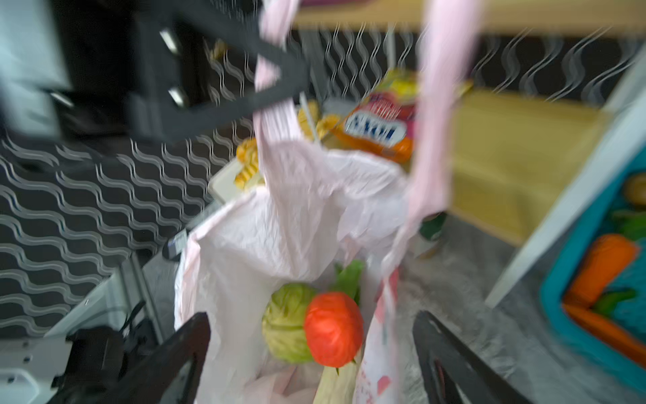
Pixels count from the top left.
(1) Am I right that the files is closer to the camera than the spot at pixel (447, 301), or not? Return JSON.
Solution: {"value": null}
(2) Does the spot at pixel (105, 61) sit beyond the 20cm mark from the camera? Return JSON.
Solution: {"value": false}
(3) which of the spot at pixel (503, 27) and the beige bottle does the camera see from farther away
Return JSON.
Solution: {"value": null}
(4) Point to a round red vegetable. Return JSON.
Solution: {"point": [334, 330]}
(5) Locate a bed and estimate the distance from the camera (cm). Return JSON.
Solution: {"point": null, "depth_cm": null}
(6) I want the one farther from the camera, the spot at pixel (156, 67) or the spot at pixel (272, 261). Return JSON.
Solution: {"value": "spot at pixel (272, 261)"}
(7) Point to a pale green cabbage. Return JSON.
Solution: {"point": [286, 328]}
